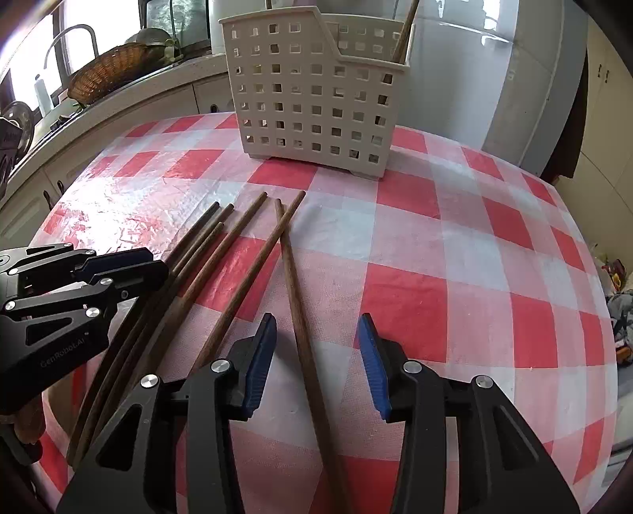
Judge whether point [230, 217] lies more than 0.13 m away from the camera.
yes
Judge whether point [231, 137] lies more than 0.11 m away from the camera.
yes
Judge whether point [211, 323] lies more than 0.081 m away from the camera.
yes
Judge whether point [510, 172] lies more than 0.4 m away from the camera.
no
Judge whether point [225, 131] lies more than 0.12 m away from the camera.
yes
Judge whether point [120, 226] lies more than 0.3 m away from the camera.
no
